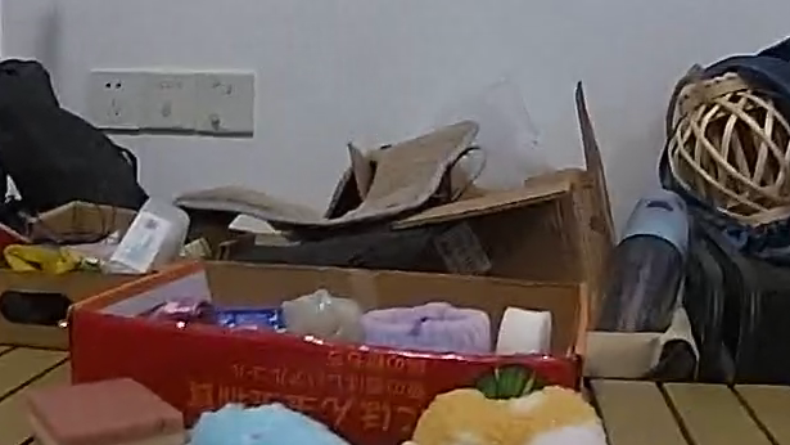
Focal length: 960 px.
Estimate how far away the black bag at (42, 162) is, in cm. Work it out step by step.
Physical size ≈ 12.1 cm
Edges: (17, 188), (84, 120)
Size in pixels = √((84 - 17)² + (188 - 120)²) = 95 px
Depth = focal length × physical size / size in pixels = 960 × 12.1 / 95 = 122.3 cm
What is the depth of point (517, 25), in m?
1.265
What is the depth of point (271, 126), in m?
1.343
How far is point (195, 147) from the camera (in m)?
1.367
